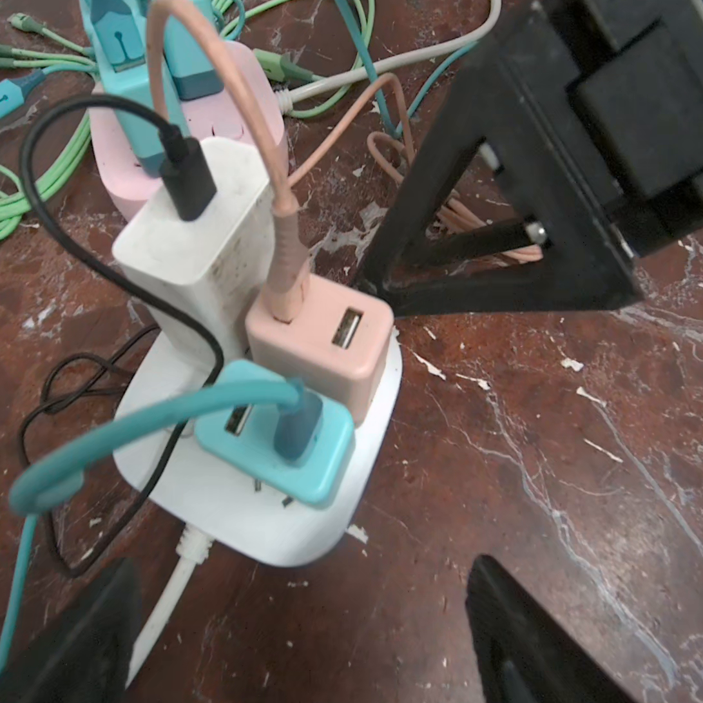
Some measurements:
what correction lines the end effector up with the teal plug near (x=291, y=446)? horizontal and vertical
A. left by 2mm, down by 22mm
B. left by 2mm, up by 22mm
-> B
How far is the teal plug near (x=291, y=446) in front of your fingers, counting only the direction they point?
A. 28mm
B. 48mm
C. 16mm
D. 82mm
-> C
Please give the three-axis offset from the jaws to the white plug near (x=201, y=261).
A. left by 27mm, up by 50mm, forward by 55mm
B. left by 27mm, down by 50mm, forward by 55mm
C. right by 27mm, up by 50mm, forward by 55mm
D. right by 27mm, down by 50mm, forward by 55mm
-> A
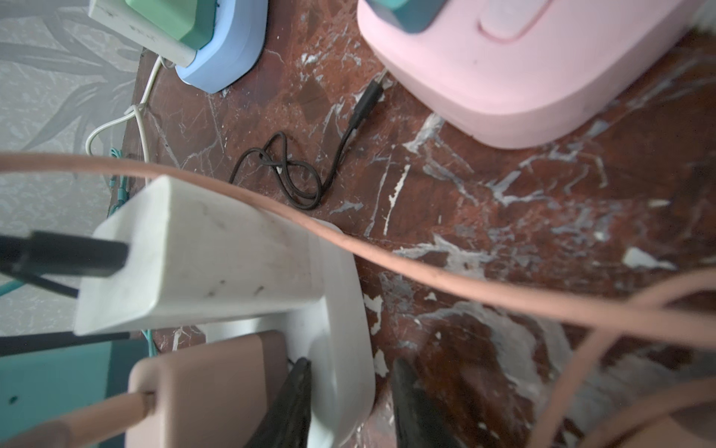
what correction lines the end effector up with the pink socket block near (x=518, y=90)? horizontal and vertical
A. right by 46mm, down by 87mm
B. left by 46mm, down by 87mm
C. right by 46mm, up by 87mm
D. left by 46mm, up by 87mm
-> C
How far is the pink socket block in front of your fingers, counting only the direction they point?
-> 13mm
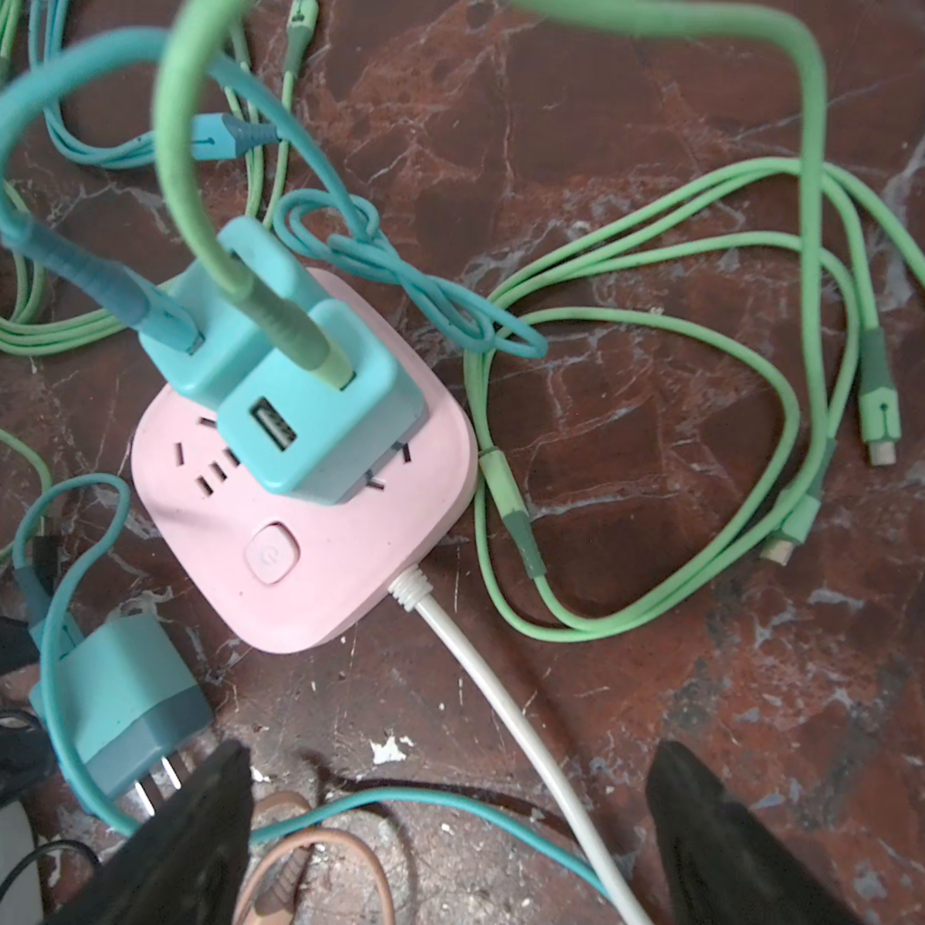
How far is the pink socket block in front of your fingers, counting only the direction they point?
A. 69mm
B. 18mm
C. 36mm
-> A
